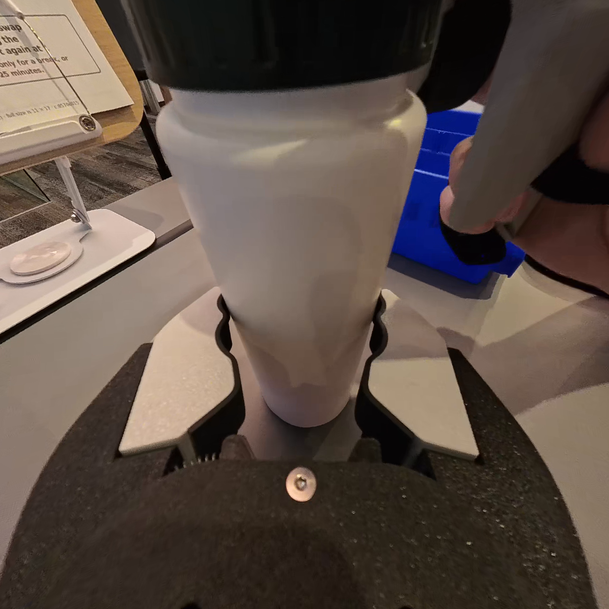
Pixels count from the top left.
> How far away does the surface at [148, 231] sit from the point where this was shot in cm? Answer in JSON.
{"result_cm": 35.7}
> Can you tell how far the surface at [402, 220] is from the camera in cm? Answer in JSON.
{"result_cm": 27.3}
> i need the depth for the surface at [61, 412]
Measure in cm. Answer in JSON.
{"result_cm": 20.0}
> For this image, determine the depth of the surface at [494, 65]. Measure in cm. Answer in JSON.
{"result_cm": 9.7}
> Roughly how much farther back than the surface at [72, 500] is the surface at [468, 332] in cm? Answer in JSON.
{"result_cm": 18.7}
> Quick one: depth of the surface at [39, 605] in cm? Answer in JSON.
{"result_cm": 3.8}
